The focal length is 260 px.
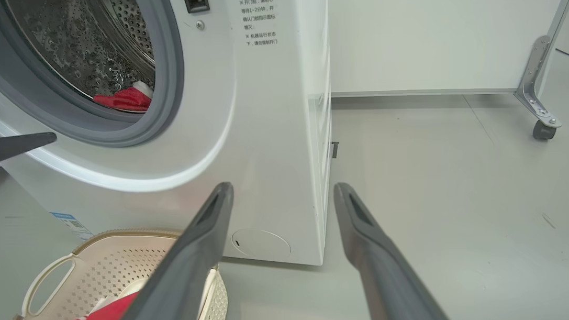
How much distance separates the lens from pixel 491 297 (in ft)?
1.333

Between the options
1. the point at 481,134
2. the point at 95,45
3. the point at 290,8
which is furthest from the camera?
the point at 481,134

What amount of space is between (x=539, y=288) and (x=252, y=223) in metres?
0.491

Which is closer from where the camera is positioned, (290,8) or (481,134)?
(290,8)

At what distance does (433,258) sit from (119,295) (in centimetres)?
60.6

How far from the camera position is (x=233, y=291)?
0.463m

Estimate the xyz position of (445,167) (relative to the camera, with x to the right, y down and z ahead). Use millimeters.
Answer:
(405, 18, 663)

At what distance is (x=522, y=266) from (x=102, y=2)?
1.012 meters

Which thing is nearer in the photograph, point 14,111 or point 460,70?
point 14,111

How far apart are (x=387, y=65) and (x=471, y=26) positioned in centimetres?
21.2

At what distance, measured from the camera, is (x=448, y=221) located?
535mm

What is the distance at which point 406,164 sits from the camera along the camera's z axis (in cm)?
68.7

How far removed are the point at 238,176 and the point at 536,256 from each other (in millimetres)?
551

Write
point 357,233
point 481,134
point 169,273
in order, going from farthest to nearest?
point 481,134, point 357,233, point 169,273

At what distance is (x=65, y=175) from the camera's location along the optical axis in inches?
15.77

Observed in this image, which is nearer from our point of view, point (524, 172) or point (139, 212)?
point (139, 212)

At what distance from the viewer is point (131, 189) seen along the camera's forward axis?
39.4 cm

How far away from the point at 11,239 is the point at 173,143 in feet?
2.387

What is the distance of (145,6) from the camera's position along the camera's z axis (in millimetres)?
239

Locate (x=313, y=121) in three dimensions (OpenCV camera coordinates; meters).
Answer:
(0.033, -0.046, 0.312)

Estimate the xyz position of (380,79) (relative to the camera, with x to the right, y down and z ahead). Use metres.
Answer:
(0.289, -0.241, 0.816)

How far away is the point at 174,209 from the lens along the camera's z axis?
16.12 inches

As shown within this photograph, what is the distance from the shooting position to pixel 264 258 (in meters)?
0.470
